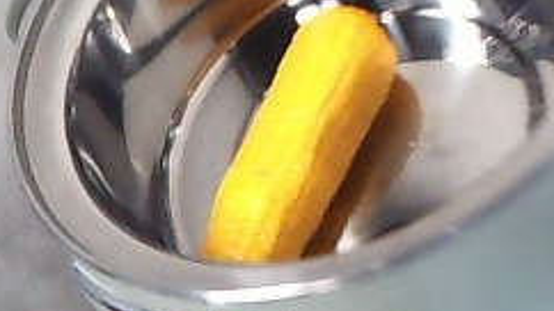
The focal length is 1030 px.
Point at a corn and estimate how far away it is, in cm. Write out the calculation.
Location: (335, 72)
Opposite edges: (254, 119), (348, 166)
Span in pixels = √((348 - 254)² + (166 - 119)²) = 105 px
Actual span ≈ 4.0 cm
Depth = focal length × actual span / span in pixels = 1030 × 4.0 / 105 = 39.2 cm
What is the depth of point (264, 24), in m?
0.45
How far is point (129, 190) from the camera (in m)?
0.40
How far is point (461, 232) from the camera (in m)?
0.28
